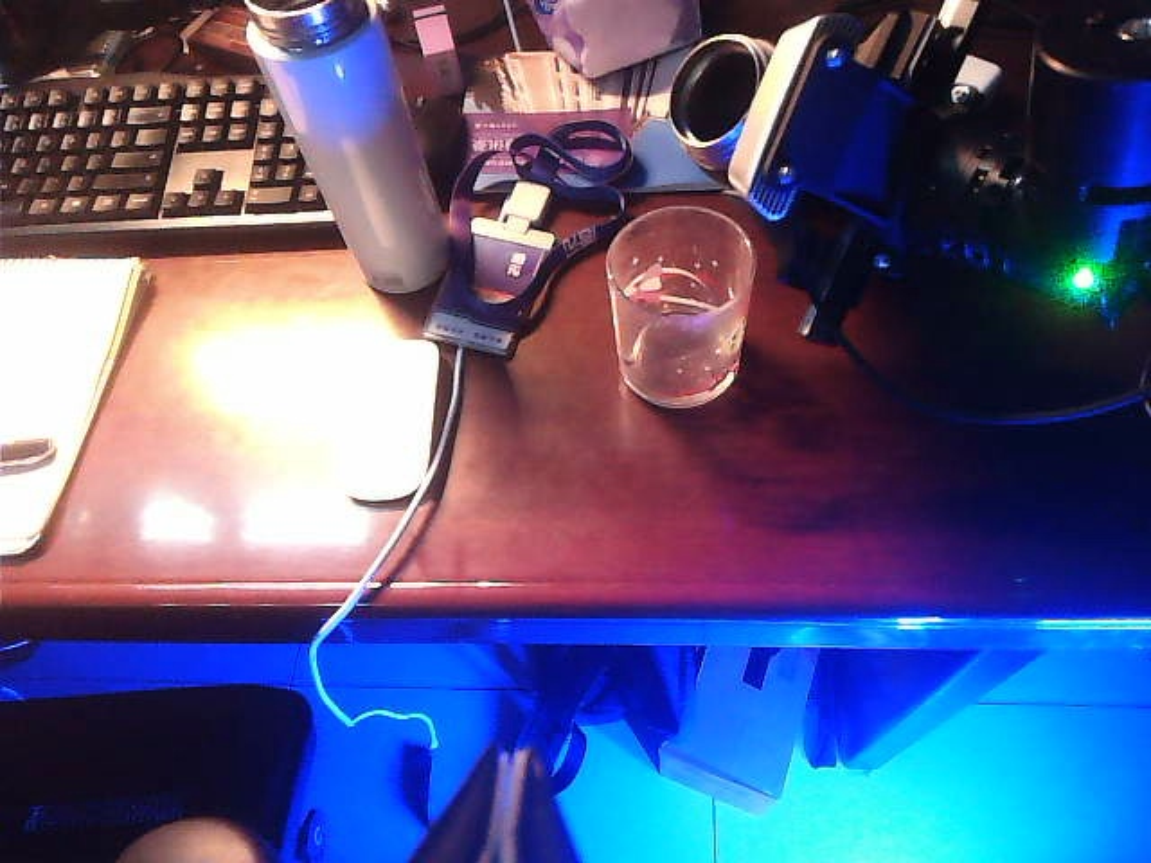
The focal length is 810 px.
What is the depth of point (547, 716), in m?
1.182
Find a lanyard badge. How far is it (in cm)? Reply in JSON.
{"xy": [513, 270], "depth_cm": 54.9}
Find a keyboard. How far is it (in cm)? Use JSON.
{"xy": [146, 146], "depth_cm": 60.5}
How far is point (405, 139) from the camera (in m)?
0.475
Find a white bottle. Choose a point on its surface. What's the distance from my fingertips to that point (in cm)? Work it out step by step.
Where the fingertips would meet: at (510, 760), depth: about 9.5 cm
White bottle: at (351, 146), depth: about 45.4 cm
Forward = object depth - fingertip depth = 45.4 - 9.5 = 35.9 cm
Right of the fingertips: about -12.3 cm
Down from the fingertips: about -19.7 cm
Straight-line distance = sqrt(forward^2 + right^2 + down^2) = sqrt(35.9^2 + (-12.3)^2 + (-19.7)^2) = 42.8 cm
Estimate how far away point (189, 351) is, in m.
0.543
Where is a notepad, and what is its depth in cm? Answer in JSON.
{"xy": [54, 360], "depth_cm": 53.5}
